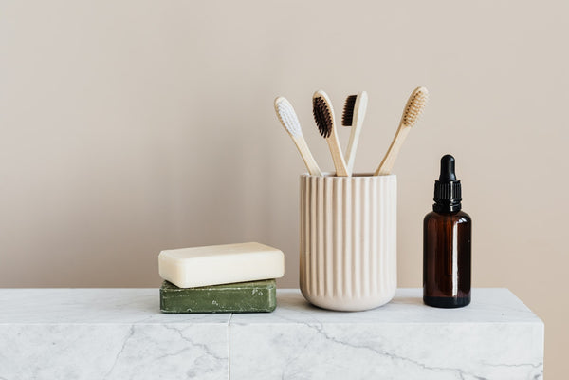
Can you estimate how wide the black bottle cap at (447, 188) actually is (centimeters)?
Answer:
2.0 centimetres
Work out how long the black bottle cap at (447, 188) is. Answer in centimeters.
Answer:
4.4 centimetres
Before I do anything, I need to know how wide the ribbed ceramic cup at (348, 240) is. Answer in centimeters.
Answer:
7.3 centimetres
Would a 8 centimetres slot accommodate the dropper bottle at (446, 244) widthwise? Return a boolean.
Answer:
True
